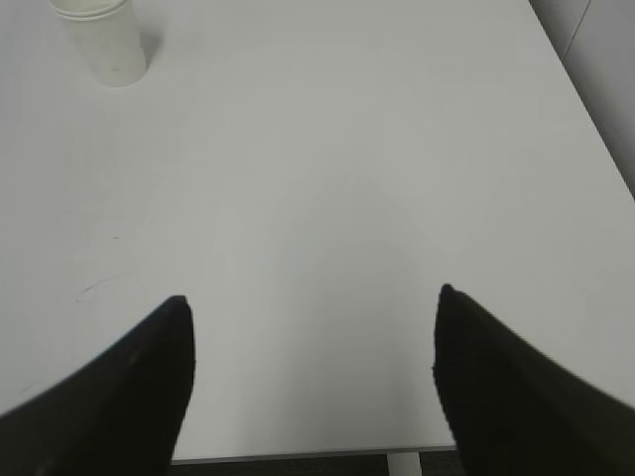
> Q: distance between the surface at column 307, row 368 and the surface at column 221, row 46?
37cm.
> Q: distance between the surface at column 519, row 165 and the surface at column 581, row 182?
5cm.
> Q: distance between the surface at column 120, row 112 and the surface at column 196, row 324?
24cm.
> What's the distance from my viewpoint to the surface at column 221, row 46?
53cm.
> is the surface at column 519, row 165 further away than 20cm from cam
Yes.
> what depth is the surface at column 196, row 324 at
35cm.
